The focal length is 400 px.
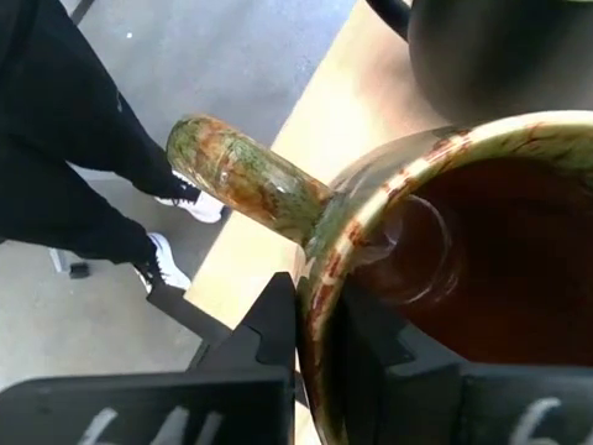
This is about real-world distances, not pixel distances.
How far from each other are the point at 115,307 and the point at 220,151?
120.0 cm

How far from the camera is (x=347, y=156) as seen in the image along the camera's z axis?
0.230 meters

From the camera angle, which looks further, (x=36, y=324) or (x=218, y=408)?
(x=36, y=324)

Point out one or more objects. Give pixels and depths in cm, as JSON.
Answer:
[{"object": "brown mug", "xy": [518, 247], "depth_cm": 14.7}]

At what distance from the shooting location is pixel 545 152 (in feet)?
0.337

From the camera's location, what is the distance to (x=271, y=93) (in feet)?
4.137

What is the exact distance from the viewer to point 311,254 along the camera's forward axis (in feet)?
0.312

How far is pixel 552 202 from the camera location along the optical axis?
130 mm

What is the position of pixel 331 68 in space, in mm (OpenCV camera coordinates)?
(21, -94, 248)

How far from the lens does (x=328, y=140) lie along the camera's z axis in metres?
0.235

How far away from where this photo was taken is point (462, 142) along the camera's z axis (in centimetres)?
8.2

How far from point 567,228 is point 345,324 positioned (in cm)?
8.9

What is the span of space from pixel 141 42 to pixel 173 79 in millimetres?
230

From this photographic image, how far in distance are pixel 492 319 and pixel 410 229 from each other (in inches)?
1.73

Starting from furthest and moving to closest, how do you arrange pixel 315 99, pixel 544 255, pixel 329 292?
pixel 315 99 > pixel 544 255 > pixel 329 292

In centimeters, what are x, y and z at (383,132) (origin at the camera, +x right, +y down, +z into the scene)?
(4.9, -5.1, 23.0)

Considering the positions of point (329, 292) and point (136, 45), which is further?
point (136, 45)

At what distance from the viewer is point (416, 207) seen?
15.7 cm
